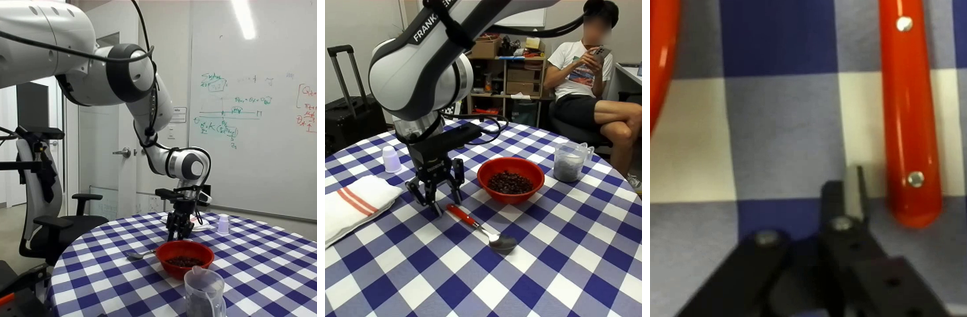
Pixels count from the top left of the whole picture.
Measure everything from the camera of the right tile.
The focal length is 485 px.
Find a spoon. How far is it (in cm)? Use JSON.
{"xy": [907, 84], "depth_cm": 15.6}
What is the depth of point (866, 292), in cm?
9.6
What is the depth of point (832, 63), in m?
0.17
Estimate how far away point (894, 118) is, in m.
0.16
